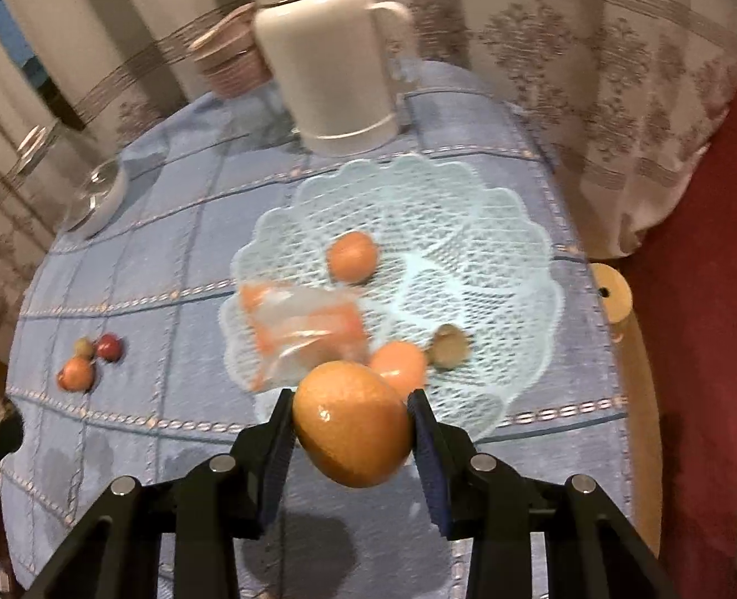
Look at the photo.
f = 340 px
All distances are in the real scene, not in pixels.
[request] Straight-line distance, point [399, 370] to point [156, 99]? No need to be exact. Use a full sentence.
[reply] From point [399, 370] to point [156, 99] it is 65 cm.
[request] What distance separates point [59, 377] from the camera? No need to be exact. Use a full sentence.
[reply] The z-distance from the camera to point [59, 377] is 27 cm.
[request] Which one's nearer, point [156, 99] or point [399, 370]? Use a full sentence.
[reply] Weighing point [156, 99] against point [399, 370] for camera distance, the nearer is point [399, 370].
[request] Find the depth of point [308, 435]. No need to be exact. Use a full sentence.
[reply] From where the picture was taken, point [308, 435] is about 10 cm away.
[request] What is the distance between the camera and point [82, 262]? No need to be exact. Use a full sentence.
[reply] Relative to the camera, point [82, 262] sits at a depth of 39 cm.
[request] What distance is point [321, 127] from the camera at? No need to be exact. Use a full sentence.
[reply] The photo places point [321, 127] at a depth of 33 cm.
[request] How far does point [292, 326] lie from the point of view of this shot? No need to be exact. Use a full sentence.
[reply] The photo places point [292, 326] at a depth of 20 cm.
